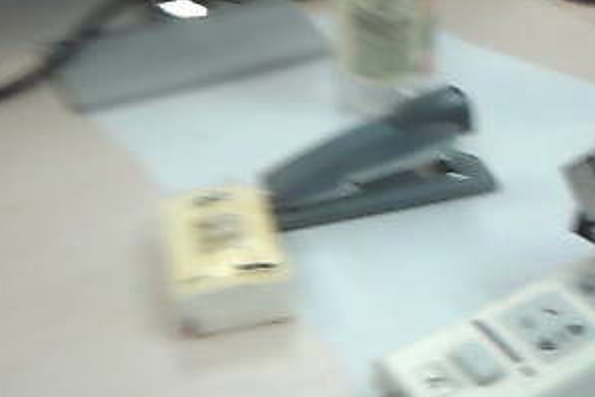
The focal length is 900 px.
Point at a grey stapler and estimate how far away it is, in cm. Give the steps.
Pixel: (393, 163)
Opposite edges: (274, 202), (449, 144)
Apparent size = √((449 - 274)² + (202 - 144)²) = 184 px
Actual size ≈ 10.0 cm
Depth = focal length · actual size / apparent size = 900 · 10.0 / 184 = 48.9 cm
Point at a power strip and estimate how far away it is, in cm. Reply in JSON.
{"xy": [486, 386], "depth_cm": 36.3}
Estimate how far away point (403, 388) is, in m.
0.36
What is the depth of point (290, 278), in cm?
42.1
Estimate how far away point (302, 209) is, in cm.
48.4
